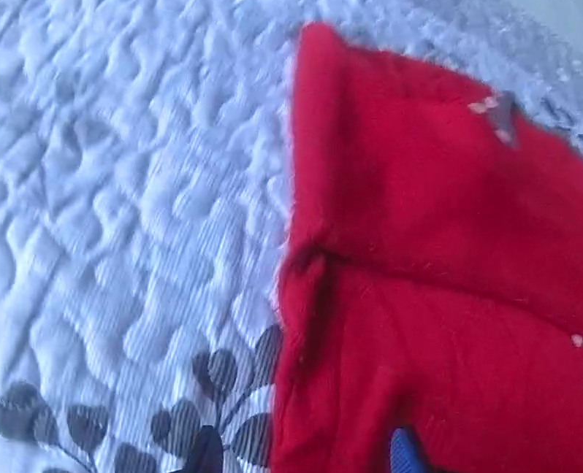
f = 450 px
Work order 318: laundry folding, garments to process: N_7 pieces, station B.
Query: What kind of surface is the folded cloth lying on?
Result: A quilted bedspread
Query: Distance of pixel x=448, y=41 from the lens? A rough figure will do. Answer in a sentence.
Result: It's roughly 355 millimetres from the lens.
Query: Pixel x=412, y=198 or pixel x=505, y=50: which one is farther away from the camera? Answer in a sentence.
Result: Pixel x=505, y=50 lies farther out.
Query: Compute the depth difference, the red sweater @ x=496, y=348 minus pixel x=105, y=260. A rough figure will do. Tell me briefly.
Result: Looks like 36 millimetres.
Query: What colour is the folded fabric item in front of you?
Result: Red
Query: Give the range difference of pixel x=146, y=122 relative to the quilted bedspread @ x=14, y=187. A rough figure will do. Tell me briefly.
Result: Estimated 40 millimetres.
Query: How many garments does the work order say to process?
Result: The work order says to process N_7 pieces.
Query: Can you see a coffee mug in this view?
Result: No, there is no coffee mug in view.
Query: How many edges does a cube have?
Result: Twelve edges
